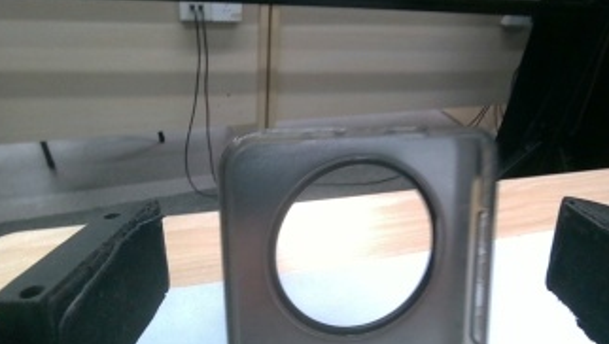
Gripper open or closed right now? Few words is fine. It's open
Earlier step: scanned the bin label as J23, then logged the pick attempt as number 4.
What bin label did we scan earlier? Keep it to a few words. Bin label J23
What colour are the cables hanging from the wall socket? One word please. Black
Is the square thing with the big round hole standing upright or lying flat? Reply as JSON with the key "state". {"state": "upright"}
Which has the lower depth value, the case at <360, 293> or the spot at <50, 222>? Return JSON. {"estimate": "case at <360, 293>"}
